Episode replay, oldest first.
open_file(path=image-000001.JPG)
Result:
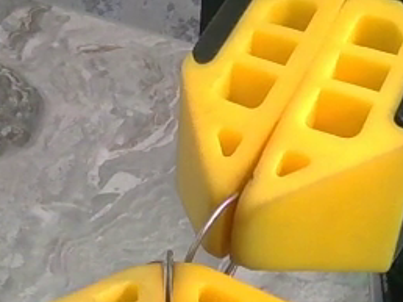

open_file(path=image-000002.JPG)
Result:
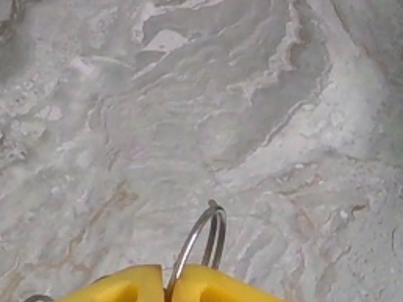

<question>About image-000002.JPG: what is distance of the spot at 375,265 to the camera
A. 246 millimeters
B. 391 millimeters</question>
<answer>B</answer>
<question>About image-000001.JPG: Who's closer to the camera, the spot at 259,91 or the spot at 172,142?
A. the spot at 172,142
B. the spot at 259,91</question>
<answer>B</answer>
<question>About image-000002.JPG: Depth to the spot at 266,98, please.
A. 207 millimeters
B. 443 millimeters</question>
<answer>B</answer>
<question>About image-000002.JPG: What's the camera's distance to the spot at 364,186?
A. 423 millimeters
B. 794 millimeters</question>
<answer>A</answer>
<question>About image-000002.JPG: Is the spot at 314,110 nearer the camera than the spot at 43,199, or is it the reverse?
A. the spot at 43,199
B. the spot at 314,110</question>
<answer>A</answer>
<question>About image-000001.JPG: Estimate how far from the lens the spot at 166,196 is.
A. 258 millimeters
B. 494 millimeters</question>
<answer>B</answer>
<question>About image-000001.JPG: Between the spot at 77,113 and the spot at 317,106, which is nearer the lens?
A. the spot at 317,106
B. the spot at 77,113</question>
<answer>A</answer>
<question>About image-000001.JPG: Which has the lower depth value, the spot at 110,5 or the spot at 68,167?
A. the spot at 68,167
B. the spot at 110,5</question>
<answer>A</answer>
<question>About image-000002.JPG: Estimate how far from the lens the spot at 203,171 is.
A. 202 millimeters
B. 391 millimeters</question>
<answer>B</answer>
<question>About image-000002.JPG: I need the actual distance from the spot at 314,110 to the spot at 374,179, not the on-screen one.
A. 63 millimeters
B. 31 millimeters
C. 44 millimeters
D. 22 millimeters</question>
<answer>A</answer>
